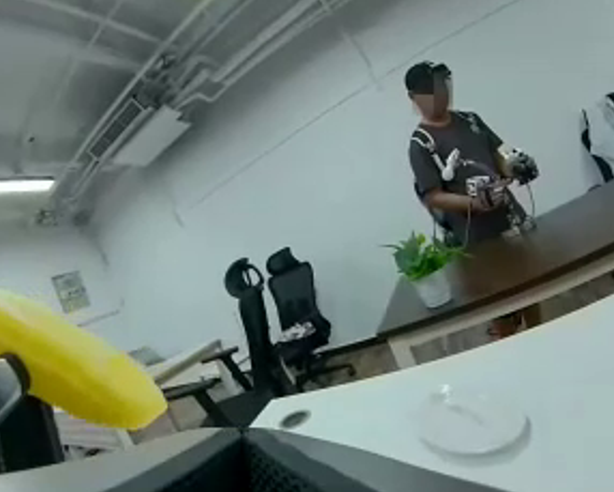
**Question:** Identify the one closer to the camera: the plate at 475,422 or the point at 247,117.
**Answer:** The plate at 475,422, I think.

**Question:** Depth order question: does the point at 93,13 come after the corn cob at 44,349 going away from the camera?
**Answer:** yes

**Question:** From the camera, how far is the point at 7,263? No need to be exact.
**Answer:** Roughly 314 centimeters from the viewpoint.

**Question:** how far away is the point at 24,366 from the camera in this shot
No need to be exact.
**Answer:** Around 12 centimeters.

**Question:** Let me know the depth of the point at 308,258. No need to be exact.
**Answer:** It's about 321 centimeters away.

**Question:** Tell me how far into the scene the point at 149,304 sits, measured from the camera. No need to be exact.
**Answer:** 416 centimeters from the camera.

